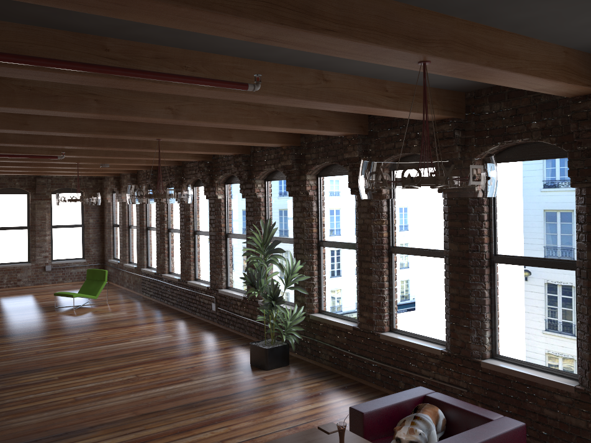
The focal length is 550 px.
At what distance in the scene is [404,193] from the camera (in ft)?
9.62

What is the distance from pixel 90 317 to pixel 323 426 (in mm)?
8323

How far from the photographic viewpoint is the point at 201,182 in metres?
11.3

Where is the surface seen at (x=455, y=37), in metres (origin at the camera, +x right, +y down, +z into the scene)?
(0.96, -1.10, 3.23)

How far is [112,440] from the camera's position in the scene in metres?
5.47

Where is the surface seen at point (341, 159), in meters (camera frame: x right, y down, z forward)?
(0.60, -0.82, 7.19)

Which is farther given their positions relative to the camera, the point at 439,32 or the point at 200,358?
the point at 200,358

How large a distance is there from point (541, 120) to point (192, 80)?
10.6ft

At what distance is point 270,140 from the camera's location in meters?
7.67

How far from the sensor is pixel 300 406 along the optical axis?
6293 mm

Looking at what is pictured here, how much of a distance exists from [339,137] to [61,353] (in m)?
5.50

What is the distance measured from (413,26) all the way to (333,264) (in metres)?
5.02

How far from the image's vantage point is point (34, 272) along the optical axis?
1585 cm

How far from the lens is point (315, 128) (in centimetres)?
628

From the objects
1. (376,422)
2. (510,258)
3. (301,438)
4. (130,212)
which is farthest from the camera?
(130,212)

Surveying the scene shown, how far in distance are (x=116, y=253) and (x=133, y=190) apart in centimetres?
1042

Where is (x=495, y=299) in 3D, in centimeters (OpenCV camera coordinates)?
(202, 79, 556)

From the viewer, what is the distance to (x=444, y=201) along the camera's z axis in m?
5.90

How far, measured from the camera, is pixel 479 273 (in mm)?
5572

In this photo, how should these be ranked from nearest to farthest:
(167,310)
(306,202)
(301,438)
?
(301,438) → (306,202) → (167,310)

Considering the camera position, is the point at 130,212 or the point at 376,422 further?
the point at 130,212

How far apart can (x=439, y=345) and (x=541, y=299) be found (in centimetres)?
136
